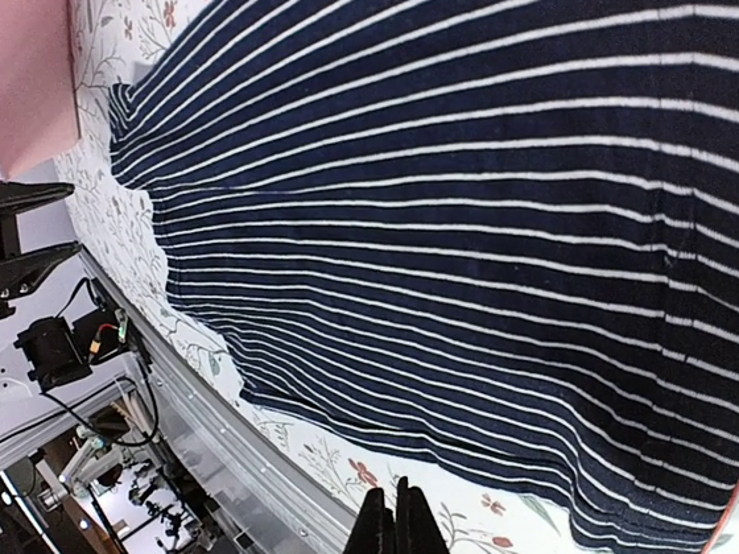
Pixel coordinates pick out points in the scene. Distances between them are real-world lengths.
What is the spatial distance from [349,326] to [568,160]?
9.4cm

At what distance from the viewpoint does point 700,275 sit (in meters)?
0.06

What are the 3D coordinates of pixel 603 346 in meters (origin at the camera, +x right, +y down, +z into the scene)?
(0.047, 0.014, 0.081)

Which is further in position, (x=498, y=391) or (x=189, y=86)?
(x=189, y=86)

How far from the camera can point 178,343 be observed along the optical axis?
362mm

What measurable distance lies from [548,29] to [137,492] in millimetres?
4653

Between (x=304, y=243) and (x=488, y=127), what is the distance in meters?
0.08

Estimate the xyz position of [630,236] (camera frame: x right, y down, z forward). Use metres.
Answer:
(0.045, -0.007, 0.069)

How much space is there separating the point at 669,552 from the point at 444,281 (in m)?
0.09

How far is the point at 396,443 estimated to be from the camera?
0.16 m

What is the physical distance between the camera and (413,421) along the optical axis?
0.480 ft

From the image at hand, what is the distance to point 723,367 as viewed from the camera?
5.9cm

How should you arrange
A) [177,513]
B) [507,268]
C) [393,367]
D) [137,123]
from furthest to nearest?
[177,513], [137,123], [393,367], [507,268]

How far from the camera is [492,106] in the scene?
3.11 inches

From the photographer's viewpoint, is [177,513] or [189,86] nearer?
[189,86]

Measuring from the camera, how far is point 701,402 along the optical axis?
0.210 feet

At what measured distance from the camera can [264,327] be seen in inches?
7.48

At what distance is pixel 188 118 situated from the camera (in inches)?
6.05

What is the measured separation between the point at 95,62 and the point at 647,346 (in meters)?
0.34

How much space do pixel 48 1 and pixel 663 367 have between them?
0.41 m

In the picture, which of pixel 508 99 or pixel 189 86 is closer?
pixel 508 99

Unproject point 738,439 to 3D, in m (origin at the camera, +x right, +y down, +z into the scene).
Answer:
(0.068, 0.030, 0.060)

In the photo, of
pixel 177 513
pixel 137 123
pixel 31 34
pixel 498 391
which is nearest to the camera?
pixel 498 391
